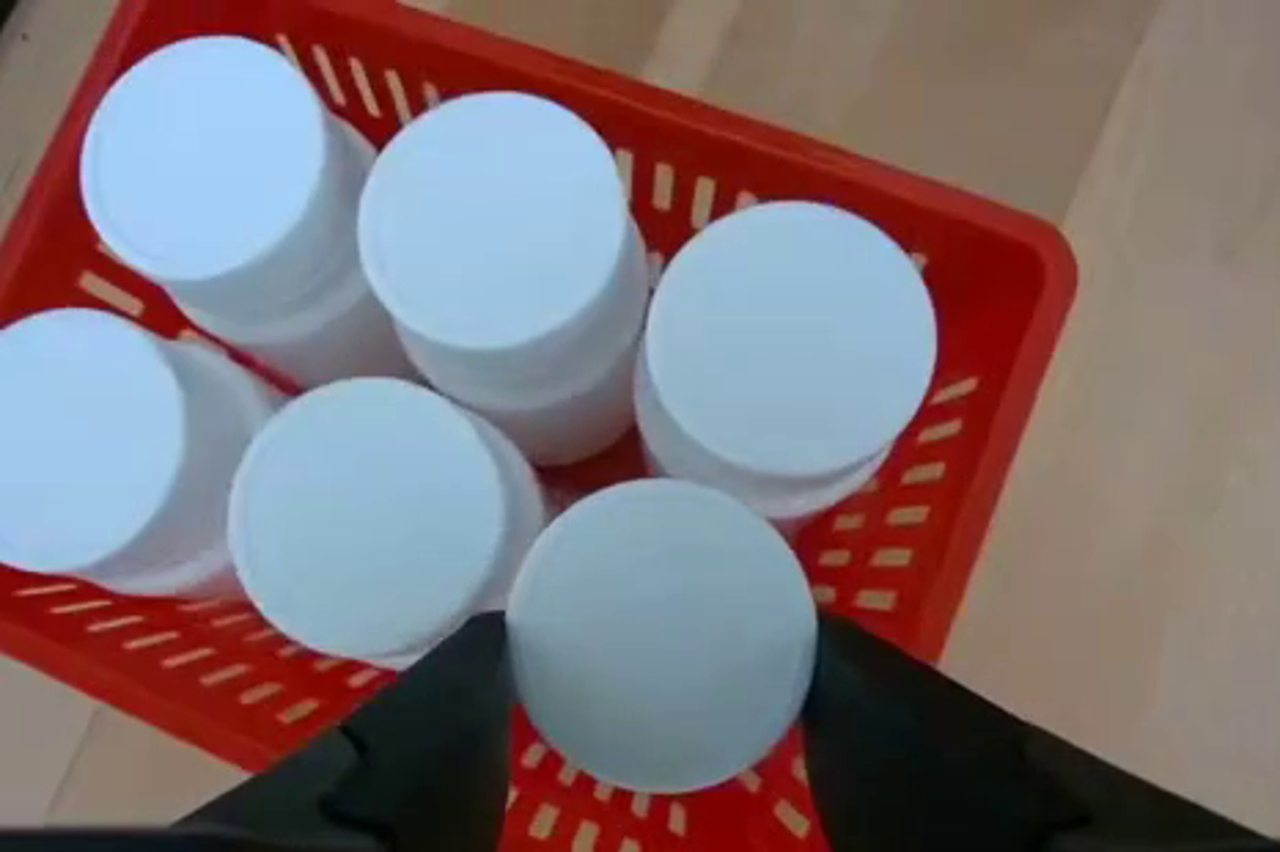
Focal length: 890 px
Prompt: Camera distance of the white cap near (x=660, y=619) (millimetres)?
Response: 97 millimetres.

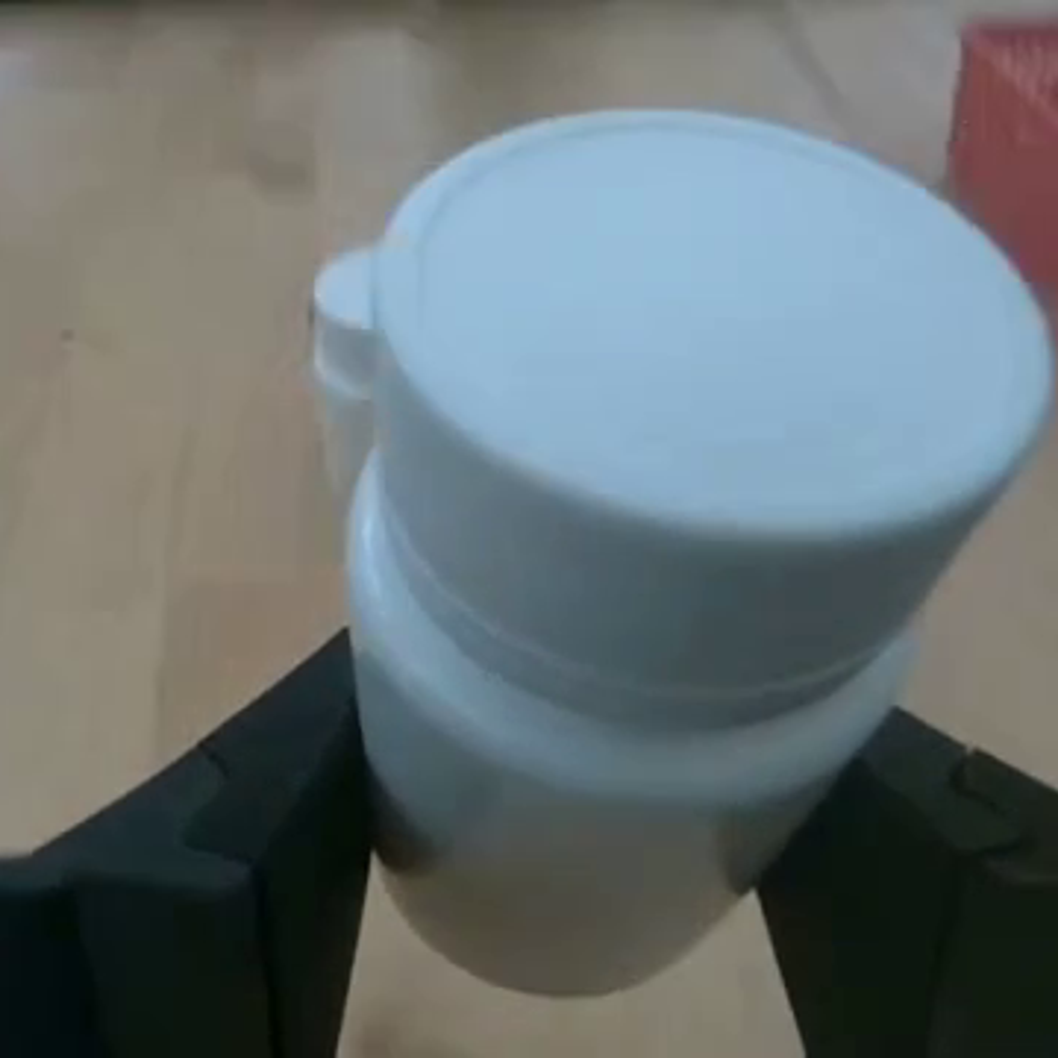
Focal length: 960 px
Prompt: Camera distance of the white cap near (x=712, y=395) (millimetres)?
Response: 51 millimetres.

